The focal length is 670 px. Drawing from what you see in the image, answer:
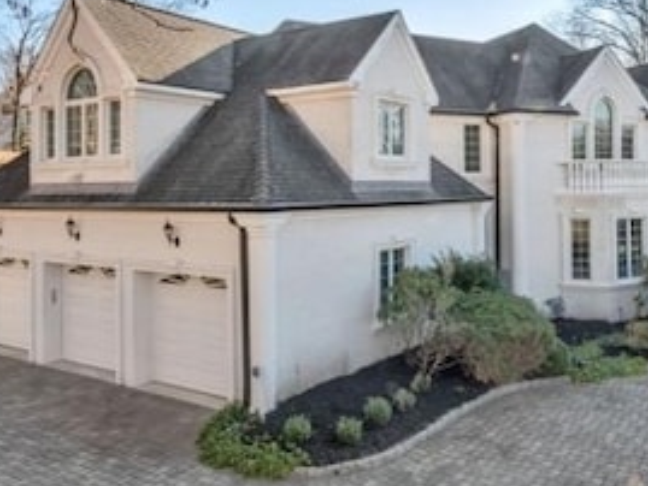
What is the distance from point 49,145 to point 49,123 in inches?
18.9

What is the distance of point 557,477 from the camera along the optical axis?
9493mm

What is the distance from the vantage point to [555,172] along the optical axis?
61.0 ft

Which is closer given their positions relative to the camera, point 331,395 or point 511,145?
point 331,395

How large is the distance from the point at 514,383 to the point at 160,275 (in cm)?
726

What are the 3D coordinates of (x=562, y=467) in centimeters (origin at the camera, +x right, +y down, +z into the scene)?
(352, 325, 980)

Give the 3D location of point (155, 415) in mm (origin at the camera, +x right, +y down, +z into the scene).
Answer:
(-2805, 2902, 12441)

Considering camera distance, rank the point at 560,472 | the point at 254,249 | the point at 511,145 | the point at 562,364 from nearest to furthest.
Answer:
the point at 560,472, the point at 254,249, the point at 562,364, the point at 511,145

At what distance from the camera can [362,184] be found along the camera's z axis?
13.7 meters

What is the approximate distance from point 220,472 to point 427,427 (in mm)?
3449

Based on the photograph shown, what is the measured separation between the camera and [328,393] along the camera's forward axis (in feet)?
40.4

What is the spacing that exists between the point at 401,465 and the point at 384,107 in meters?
7.49

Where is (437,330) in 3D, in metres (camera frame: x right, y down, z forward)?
(2.29, 1.68, 13.28)

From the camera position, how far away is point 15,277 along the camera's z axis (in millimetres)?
16746

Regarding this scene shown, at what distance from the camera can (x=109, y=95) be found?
1403 centimetres

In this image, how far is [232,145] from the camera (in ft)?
43.7

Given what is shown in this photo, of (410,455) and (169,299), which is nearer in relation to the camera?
(410,455)

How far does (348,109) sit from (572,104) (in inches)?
330

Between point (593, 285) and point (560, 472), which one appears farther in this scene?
point (593, 285)

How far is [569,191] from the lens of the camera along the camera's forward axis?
18.4 m

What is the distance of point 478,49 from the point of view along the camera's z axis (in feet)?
69.1

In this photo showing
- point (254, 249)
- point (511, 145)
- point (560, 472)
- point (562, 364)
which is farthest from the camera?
point (511, 145)

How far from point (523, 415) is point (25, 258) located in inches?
437
